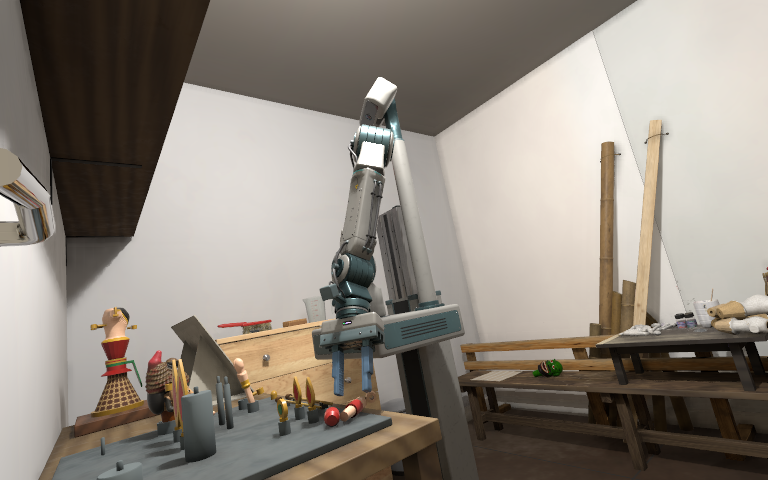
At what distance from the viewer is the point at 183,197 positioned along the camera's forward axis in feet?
6.843

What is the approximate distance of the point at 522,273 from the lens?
2.914 metres

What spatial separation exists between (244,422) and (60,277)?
1116 mm

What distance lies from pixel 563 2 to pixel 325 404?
2.533 metres

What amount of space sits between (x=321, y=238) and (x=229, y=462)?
2.087 meters

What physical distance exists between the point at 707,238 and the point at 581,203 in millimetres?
705

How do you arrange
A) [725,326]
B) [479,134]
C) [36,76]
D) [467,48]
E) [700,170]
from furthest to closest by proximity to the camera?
[479,134], [467,48], [700,170], [725,326], [36,76]

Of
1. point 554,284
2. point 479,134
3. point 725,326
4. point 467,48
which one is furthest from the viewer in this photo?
point 479,134

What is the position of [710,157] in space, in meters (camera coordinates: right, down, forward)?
(1.777, -0.449, 2.025)

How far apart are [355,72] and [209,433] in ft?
7.755

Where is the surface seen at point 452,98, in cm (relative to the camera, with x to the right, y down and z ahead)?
(55.1, -113.8, 299.3)

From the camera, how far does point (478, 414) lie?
2500mm

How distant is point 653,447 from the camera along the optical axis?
1876 millimetres

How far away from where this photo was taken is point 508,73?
2791 mm

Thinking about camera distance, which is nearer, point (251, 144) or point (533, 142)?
point (251, 144)

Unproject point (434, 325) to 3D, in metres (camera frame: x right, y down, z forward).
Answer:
(0.132, 0.224, 0.973)

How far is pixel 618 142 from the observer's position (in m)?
2.370

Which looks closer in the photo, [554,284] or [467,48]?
[467,48]

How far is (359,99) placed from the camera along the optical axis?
109.10 inches

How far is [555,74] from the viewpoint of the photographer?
267.6 cm

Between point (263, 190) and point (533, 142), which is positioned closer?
point (263, 190)

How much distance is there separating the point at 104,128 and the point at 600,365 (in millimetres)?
2505

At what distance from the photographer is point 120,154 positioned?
1.111m
